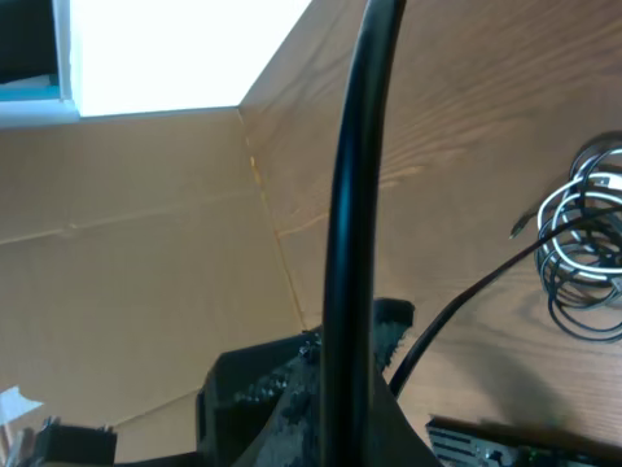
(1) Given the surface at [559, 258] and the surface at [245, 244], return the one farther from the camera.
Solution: The surface at [245, 244].
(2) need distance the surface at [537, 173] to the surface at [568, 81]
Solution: 9.8 cm.
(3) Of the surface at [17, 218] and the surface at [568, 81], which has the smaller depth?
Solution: The surface at [568, 81].
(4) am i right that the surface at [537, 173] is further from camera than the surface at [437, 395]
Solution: No.
